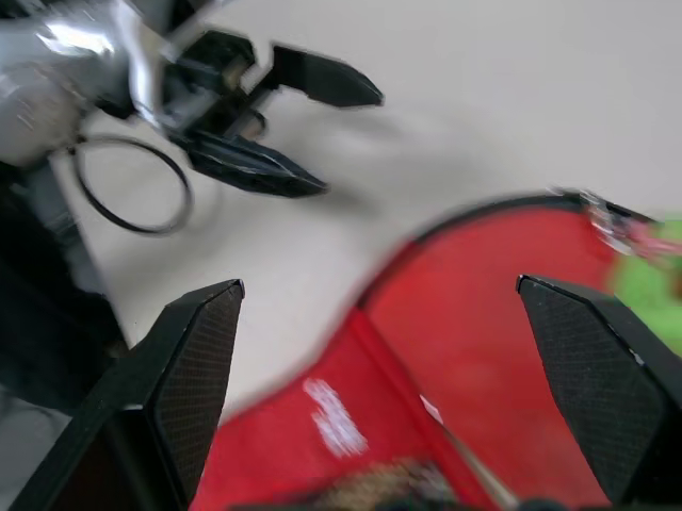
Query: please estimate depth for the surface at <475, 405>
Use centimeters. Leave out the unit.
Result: 20.1
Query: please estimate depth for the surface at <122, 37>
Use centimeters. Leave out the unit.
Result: 22.3
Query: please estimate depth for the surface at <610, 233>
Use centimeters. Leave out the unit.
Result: 22.4
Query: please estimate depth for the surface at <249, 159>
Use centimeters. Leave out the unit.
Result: 21.9
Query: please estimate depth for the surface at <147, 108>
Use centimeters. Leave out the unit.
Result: 23.0
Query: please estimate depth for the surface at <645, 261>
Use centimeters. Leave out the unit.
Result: 20.5
